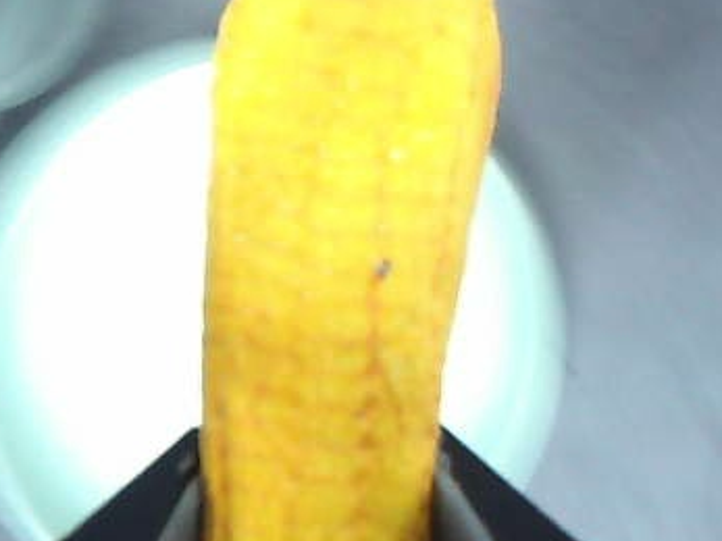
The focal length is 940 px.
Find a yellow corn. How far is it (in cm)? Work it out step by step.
Position in the image: (356, 44)
Edges: (205, 345), (444, 356)
Apparent size = √((444 - 205)² + (356 - 345)²) = 239 px
Actual size ≈ 2.7 cm
Depth = focal length × actual size / apparent size = 940 × 2.7 / 239 = 10.6 cm
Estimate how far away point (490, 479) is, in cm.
11.2
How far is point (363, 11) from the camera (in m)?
0.103
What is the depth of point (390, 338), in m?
0.103
